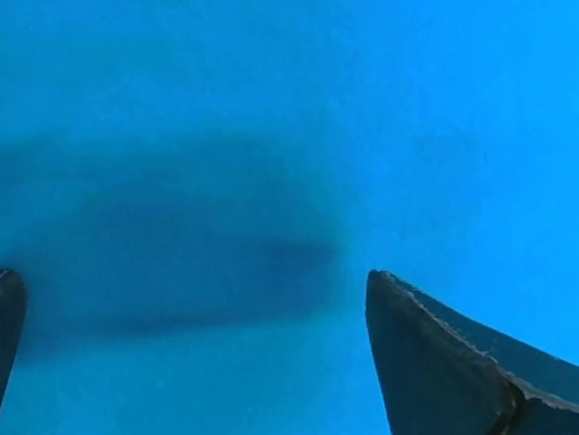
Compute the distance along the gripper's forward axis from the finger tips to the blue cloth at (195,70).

About 3.3 cm.

